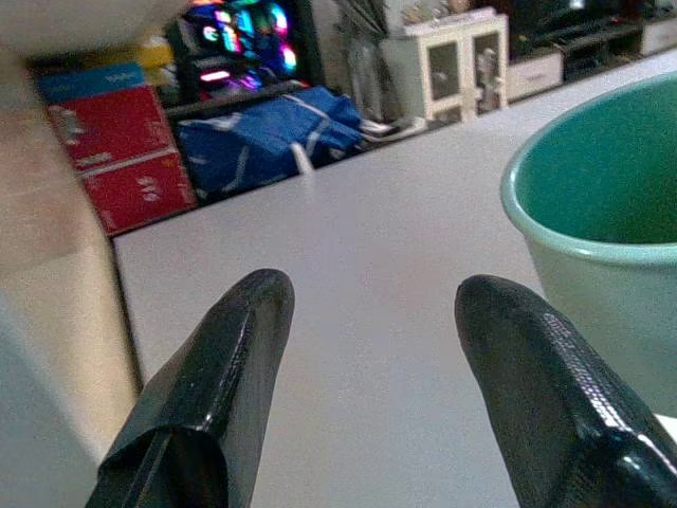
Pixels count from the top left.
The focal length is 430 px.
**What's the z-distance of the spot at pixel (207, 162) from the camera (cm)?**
73.9 centimeters

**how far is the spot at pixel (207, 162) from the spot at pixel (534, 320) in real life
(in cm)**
73.8 centimeters

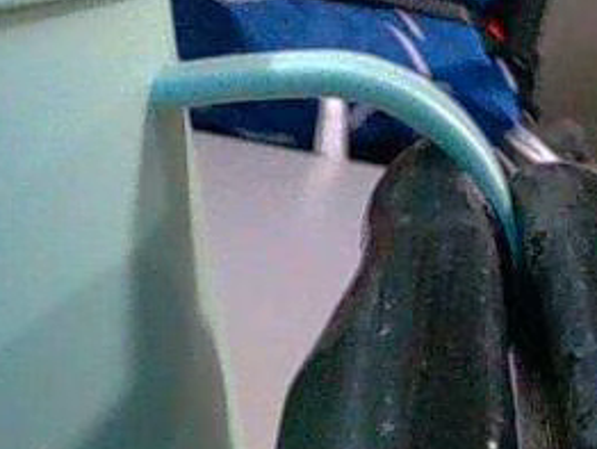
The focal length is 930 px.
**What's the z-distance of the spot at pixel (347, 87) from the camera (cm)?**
9.6 centimeters

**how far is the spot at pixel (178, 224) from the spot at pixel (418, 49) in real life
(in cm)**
74.8 centimeters

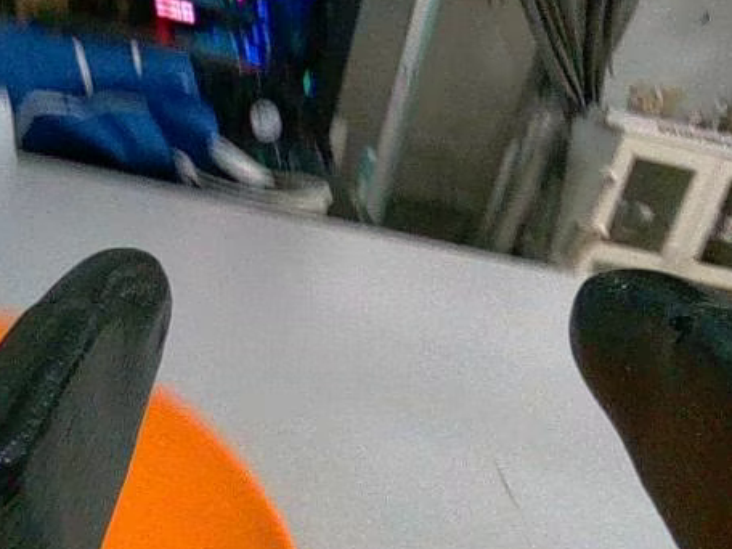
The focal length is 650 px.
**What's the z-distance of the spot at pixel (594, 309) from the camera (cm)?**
10.1 centimeters

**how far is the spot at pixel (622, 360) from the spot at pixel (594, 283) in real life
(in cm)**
1.4 centimeters

